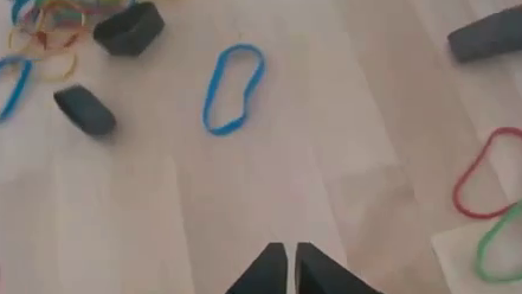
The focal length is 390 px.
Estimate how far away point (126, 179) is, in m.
0.270
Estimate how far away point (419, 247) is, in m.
0.215
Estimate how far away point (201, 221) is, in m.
0.248
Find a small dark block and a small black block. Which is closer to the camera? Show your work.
Small dark block: at (514, 30), depth: about 22.5 cm
Small black block: at (127, 31), depth: about 28.8 cm
Comparison: 22.5 < 28.8
Closer: small dark block
